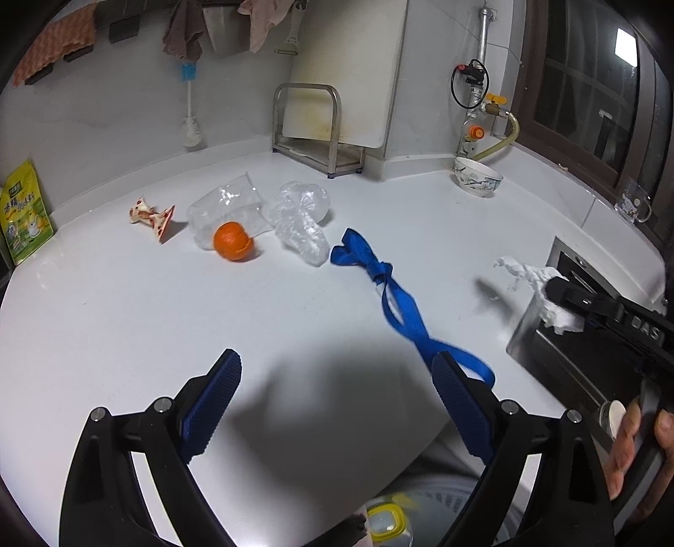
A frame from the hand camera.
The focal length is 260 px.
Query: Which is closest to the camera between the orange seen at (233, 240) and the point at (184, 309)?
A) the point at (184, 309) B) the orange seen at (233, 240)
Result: A
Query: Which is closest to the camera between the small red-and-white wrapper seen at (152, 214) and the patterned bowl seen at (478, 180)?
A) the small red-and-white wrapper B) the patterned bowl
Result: A
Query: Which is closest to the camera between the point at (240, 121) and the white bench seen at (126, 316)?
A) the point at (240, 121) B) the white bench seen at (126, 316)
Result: B
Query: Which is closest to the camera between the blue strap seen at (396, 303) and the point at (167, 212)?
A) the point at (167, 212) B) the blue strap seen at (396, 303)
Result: B
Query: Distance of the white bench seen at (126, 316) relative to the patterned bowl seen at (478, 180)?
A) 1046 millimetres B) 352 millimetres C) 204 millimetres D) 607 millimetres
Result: D
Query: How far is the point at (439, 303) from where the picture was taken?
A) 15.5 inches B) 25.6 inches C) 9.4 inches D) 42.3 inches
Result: C
